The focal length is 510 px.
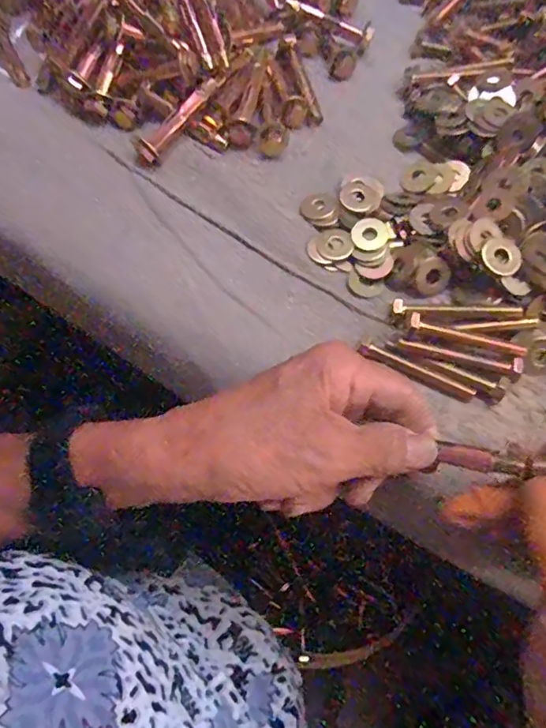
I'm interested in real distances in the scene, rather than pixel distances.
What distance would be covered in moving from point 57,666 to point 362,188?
0.926 ft

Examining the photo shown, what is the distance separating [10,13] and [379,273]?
0.30m

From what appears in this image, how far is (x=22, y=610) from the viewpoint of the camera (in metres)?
0.20

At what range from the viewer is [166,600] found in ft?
0.95

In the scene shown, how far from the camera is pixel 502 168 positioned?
0.29 m

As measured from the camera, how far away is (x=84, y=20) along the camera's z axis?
1.004ft

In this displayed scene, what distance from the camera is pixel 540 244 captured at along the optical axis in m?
0.27

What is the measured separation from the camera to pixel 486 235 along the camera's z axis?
0.871 feet

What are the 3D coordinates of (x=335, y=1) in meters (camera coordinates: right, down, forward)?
(0.044, -0.255, 0.359)

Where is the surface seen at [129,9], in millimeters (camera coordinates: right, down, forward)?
(-85, -208, 300)

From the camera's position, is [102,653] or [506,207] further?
[506,207]

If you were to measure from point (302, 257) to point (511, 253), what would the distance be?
0.11m

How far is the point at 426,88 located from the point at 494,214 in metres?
0.12

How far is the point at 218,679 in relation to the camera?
267 millimetres

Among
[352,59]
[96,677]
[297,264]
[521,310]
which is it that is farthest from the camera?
[352,59]

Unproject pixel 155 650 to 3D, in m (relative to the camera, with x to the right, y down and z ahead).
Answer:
(-0.054, 0.133, 0.236)

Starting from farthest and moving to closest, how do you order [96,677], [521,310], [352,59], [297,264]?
1. [352,59]
2. [297,264]
3. [521,310]
4. [96,677]

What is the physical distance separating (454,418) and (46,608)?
0.21 m

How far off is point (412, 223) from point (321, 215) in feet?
0.17

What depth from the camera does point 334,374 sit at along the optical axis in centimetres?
21.1

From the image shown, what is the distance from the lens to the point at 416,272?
27.7cm

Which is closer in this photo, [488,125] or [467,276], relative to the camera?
[467,276]

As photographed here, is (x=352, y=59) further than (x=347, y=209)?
Yes
